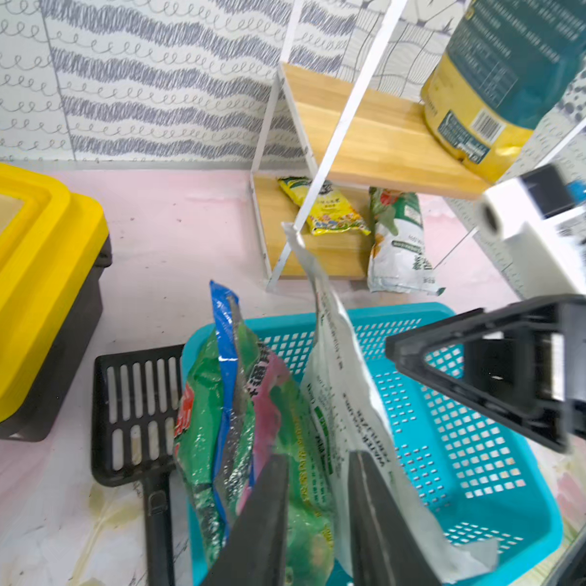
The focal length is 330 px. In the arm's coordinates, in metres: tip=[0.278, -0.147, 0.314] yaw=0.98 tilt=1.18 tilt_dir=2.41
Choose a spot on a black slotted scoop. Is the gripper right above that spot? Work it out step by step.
Black slotted scoop: pixel (137, 379)
Where the gripper would land: (220, 543)
Error right in the image ≈ -0.114 m
Error up in the image ≈ 0.133 m
Image right, in the arm's axes = (cos(yaw), sin(yaw)) = (cos(0.98), sin(0.98)) = (0.557, 0.830)
Image up, in the arm's axes = (-sin(yaw), cos(yaw)) = (-0.830, 0.557)
Move = error right × image right + error up × image up = -0.114 × (0.557, 0.830) + 0.133 × (-0.830, 0.557) = (-0.174, -0.021) m
Target = tip + move = (0.278, -0.147) + (-0.174, -0.021) = (0.104, -0.168) m
Length of the move = √((-0.174)² + (-0.021)²) = 0.175 m
Lined up (within 0.02 m)? 0.175 ≥ 0.02, so no
